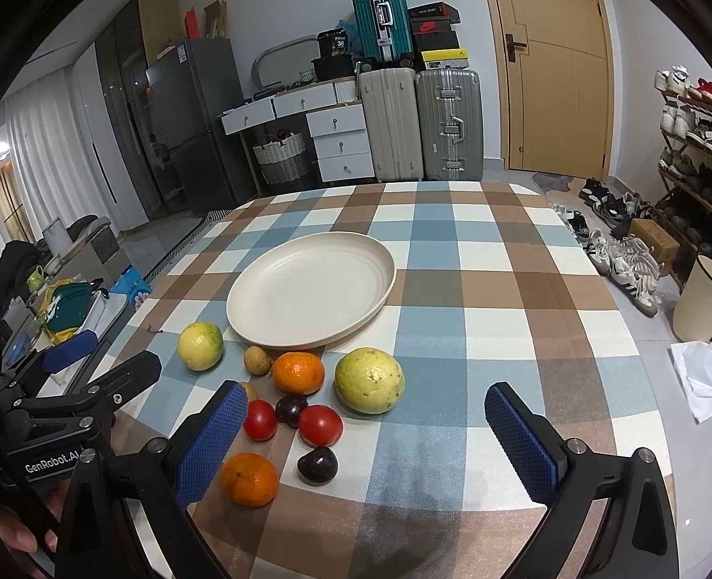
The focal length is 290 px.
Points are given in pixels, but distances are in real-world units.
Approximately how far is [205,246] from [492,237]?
20.66 inches

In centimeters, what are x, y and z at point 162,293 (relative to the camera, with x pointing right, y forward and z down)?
(-33.9, 42.3, 0.2)

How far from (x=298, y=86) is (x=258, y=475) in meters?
2.13

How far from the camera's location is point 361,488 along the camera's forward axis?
6.44 inches

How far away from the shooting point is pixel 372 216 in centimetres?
47.7

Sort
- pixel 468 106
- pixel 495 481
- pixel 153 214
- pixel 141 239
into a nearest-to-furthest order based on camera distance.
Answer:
pixel 495 481 < pixel 468 106 < pixel 141 239 < pixel 153 214

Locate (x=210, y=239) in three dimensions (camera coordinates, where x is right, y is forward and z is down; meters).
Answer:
(-0.306, 0.549, -0.108)

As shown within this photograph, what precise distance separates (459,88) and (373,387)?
173.1cm

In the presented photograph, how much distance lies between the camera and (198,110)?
67.85 inches

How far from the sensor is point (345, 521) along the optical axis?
0.479 feet

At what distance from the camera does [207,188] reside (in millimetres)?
2257

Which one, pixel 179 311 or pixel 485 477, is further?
pixel 179 311

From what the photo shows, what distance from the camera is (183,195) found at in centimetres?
258.8

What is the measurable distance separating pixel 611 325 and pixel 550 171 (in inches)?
98.62

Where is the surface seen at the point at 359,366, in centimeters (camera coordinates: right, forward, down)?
(0.2, 19.1, 5.2)

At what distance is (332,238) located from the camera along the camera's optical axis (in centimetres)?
39.1

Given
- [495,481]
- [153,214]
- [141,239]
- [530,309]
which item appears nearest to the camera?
[495,481]

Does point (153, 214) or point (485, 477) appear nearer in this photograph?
point (485, 477)

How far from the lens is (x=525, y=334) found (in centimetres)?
23.8

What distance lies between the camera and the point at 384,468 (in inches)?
6.81

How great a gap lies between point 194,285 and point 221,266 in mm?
56

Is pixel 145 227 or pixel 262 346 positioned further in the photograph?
pixel 145 227

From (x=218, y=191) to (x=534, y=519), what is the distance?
107.22 inches
